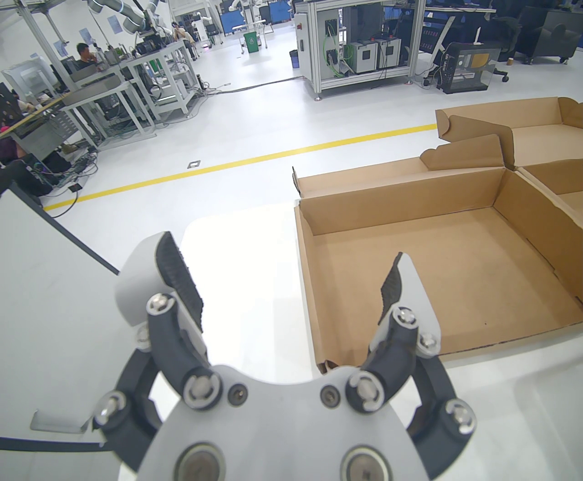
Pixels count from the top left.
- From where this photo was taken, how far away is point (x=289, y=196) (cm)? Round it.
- 156 centimeters.
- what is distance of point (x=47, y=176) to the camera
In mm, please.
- Around 2432 millimeters.
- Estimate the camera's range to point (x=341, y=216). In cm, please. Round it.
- About 34 centimeters.
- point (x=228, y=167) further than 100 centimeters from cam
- yes
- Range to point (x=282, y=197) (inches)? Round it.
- Roughly 61 inches.
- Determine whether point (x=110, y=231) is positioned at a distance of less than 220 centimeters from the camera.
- yes
